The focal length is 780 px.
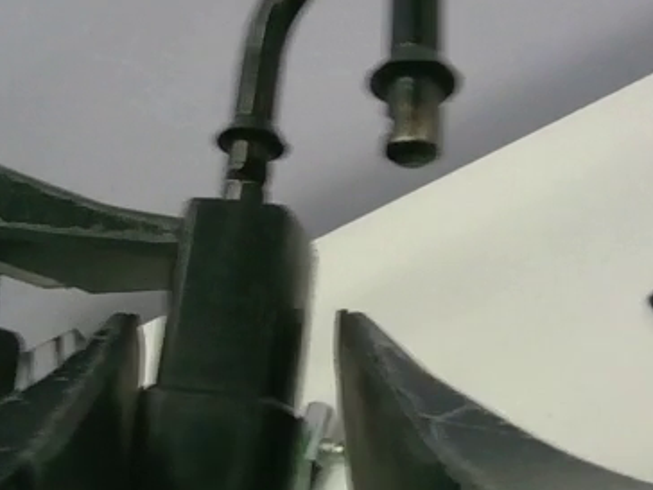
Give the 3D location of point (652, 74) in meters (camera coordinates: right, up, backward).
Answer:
(0.255, 0.135, -0.639)

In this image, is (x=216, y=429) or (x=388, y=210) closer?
(x=216, y=429)

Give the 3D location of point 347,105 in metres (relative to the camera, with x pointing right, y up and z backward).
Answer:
(0.015, 0.110, -0.616)

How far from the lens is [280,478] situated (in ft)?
0.378

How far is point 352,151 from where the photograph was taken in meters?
0.644

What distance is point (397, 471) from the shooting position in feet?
0.250

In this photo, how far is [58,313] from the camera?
646mm

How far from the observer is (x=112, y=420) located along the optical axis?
0.089 metres

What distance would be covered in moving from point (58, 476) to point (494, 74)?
615mm

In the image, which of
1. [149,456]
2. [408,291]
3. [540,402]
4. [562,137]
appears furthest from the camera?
[562,137]

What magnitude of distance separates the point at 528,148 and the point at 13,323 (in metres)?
0.447

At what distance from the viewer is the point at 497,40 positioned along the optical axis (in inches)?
24.61

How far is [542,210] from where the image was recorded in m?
0.577

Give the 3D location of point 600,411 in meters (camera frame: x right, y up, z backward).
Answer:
(0.154, -0.095, -0.457)

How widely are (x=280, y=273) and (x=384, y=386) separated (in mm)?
27

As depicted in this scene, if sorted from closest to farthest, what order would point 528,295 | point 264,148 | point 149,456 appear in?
point 149,456 → point 264,148 → point 528,295

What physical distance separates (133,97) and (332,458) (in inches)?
11.31

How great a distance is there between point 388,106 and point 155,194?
0.514 metres

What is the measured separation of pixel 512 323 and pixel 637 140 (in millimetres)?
185

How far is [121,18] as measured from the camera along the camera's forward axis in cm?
51.5

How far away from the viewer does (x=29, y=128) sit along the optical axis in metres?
0.539

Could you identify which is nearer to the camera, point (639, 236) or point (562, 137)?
point (639, 236)
